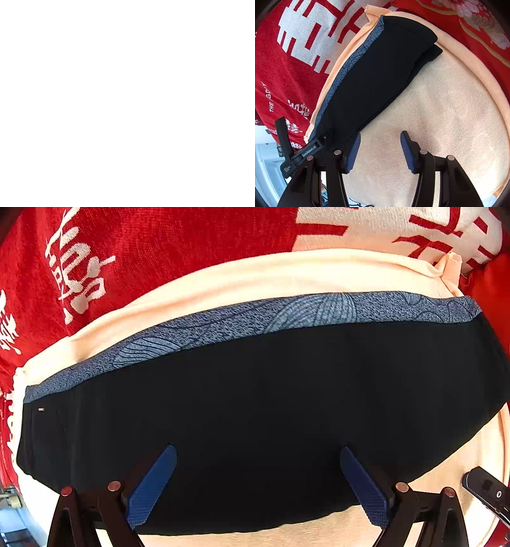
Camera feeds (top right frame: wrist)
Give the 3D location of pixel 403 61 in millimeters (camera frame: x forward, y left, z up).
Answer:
(125, -32, 67)

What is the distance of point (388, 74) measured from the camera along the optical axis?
14.4 cm

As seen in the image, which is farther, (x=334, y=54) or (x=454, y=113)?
(x=334, y=54)

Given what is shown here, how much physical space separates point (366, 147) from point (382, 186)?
0.09 m

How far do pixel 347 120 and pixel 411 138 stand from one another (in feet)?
0.47

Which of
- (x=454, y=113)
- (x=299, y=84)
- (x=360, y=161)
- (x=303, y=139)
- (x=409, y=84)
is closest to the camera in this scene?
(x=454, y=113)

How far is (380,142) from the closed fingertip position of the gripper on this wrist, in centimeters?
2.9

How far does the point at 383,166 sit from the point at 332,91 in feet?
0.73

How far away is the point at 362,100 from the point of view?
0.594 ft

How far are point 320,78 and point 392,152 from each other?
12.59 inches

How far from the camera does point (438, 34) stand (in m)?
0.09

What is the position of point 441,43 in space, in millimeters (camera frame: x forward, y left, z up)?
(91, -82, 88)

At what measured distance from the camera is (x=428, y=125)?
0.11 m

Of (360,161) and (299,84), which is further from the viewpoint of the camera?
(299,84)

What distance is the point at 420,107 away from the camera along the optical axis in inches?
4.56

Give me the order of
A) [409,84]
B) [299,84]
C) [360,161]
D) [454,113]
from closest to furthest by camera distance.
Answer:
[454,113], [409,84], [360,161], [299,84]

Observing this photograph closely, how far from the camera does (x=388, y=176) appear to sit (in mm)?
144

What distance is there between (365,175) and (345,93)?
0.19 meters

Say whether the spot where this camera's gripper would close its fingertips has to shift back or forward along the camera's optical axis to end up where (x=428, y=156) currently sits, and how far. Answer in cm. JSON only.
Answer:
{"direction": "back", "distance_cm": 6.1}

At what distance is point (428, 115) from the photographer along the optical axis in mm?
109

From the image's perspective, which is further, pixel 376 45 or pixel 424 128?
pixel 376 45

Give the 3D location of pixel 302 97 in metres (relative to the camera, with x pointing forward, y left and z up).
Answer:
(0.306, 0.323, 0.044)

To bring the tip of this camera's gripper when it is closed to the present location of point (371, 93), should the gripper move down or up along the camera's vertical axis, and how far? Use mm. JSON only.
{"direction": "up", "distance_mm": 62}

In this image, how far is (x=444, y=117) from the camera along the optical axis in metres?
0.10

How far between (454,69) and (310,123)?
0.60 metres

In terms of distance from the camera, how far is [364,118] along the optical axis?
0.574 feet

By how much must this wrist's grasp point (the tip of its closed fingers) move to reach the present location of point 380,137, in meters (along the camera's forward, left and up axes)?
(0.024, 0.001, -0.010)
